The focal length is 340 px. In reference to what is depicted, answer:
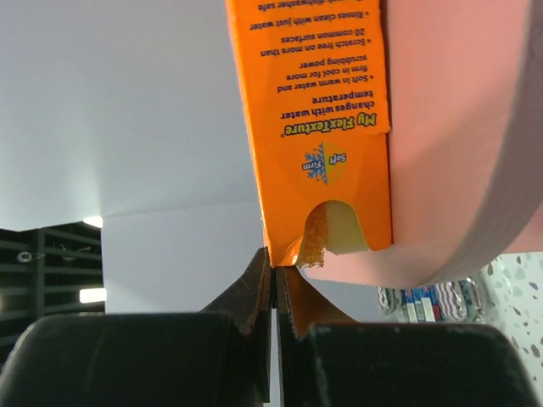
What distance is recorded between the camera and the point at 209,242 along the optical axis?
110.1cm

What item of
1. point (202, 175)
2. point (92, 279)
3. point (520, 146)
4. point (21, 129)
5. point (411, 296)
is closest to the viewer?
point (520, 146)

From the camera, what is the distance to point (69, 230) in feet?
9.184

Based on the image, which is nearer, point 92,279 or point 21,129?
point 21,129

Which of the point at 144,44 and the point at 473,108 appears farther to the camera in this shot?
the point at 144,44

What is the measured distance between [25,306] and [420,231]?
2.874m

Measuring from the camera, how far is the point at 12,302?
7.160ft

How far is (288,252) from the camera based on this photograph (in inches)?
4.50

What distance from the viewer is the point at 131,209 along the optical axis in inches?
41.22

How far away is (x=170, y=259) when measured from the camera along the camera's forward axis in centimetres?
108.4

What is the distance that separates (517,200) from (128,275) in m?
1.150

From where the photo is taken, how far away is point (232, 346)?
0.039m

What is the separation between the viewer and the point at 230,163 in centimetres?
79.6

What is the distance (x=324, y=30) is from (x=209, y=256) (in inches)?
41.19

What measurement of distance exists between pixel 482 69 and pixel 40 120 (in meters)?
0.605

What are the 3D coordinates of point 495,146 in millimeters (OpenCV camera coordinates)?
(42, -12, 64)

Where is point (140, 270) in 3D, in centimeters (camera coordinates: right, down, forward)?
(-44.4, 19.8, 107.2)

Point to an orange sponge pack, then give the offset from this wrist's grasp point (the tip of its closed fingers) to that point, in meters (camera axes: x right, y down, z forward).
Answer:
[318, 127], offset (0.014, -0.043, -0.047)
